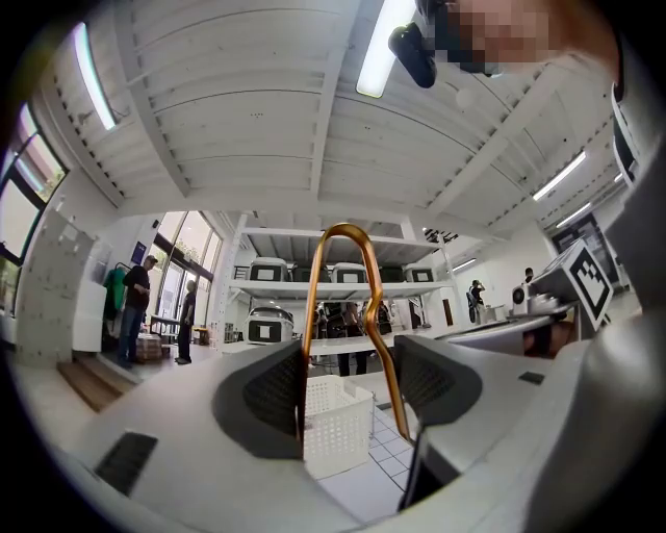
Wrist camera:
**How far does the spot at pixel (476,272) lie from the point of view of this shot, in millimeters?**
3886 millimeters, roughly.

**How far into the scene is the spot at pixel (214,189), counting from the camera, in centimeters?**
I'd say 164.0 centimeters.

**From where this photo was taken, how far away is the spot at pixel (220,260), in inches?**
173.9 inches.

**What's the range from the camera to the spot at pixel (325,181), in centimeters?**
Roughly 183.6 centimeters from the viewpoint.

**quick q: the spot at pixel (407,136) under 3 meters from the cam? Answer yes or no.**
yes

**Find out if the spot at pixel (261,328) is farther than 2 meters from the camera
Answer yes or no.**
no

